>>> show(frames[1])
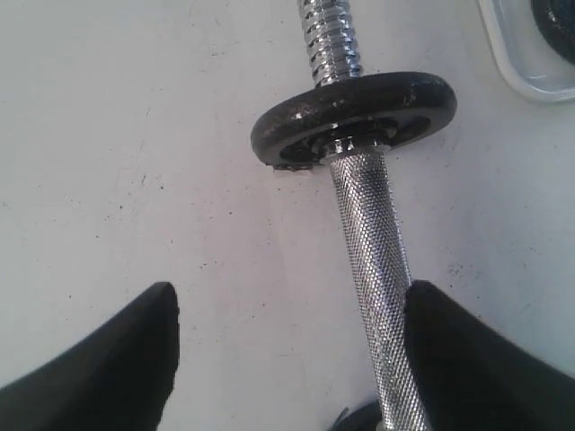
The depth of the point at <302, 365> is 0.235 m.
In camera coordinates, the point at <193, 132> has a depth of 0.242 m.
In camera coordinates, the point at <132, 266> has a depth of 0.226 m.
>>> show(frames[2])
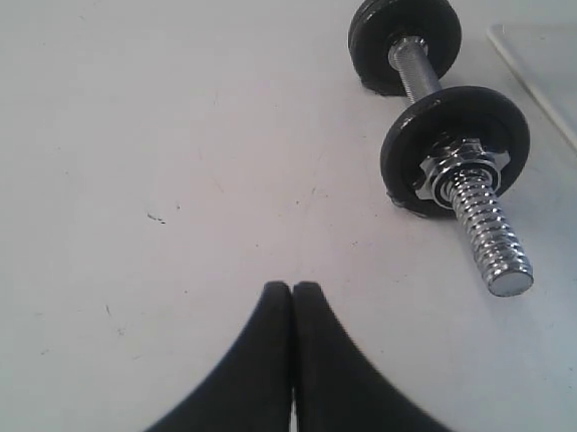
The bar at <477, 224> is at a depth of 0.263 m.
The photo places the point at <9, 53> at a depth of 0.422 m.
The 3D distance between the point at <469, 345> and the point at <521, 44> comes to 0.375 m.
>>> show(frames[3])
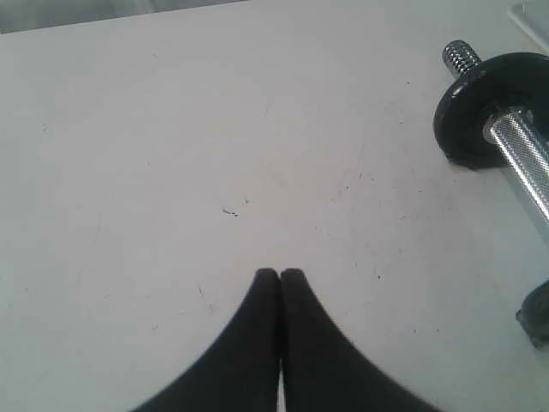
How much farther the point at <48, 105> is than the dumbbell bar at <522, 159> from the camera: 0.193 m.
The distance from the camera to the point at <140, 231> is 0.312 m.
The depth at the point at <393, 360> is 0.226 m.
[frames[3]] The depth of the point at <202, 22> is 0.567 m.
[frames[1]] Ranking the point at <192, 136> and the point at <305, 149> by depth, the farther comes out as the point at <192, 136>.
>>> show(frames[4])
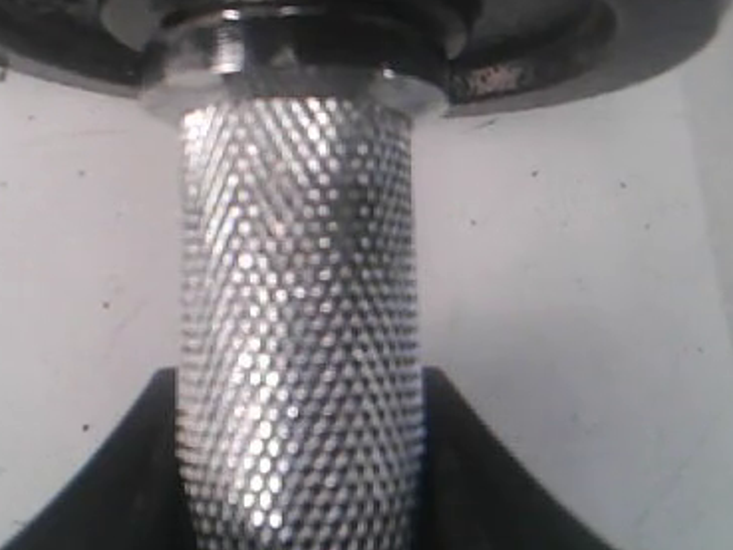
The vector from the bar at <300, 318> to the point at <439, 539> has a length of 0.021 m.
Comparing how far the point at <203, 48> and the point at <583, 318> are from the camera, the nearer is the point at <203, 48>.
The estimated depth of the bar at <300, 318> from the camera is 0.085 m.
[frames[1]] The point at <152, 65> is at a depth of 0.243 m.
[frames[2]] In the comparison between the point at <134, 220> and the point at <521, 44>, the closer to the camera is the point at <134, 220>.
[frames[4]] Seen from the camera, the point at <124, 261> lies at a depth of 0.156 m.
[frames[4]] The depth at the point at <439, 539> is 0.085 m.
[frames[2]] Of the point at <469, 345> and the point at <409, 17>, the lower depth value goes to the point at <469, 345>.
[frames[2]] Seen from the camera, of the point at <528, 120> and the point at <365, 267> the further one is the point at <528, 120>.
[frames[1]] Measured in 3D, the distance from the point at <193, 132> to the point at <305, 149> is 0.078 m.
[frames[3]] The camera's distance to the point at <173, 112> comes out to 0.419 m.
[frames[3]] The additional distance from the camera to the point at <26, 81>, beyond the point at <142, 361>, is 0.254 m.
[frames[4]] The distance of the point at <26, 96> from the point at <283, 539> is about 0.096 m.
